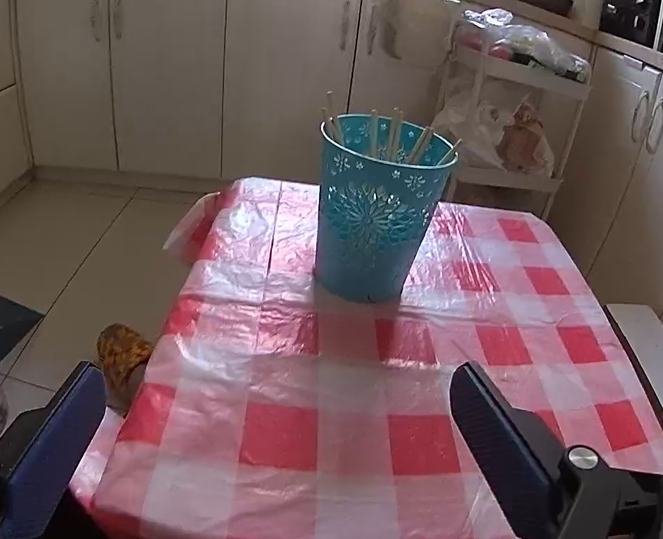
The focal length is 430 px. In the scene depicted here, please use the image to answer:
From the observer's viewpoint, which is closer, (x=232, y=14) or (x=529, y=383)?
(x=529, y=383)

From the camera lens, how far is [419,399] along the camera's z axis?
1.143ft

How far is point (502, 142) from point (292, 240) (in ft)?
2.84

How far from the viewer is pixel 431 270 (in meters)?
0.50

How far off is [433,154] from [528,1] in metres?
1.01

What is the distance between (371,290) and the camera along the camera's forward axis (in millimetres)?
429

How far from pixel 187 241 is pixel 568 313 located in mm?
549

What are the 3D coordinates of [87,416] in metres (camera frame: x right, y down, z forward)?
(-0.062, 0.040, 0.094)

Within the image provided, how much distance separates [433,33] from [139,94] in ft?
2.88

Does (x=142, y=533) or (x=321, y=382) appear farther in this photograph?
(x=321, y=382)

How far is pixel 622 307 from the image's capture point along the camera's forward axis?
2.550ft

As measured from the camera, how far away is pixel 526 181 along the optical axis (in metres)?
1.07

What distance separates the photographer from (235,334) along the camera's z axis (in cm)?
37.1

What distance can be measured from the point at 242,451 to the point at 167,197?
48.72 inches

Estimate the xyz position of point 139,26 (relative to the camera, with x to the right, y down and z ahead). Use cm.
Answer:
(-54.2, -71.0, 100.8)

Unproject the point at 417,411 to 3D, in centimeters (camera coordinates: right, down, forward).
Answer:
(7.3, 11.7, 33.7)

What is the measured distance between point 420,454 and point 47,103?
1480 mm

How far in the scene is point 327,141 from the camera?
14.08 inches

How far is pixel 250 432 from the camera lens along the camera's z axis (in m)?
0.29

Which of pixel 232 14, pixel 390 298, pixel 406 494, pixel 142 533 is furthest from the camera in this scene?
pixel 232 14

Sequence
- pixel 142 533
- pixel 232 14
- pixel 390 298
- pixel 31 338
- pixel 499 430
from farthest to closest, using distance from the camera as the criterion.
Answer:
pixel 232 14 → pixel 31 338 → pixel 390 298 → pixel 142 533 → pixel 499 430

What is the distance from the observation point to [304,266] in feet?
1.54

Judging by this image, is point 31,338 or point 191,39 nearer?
point 31,338
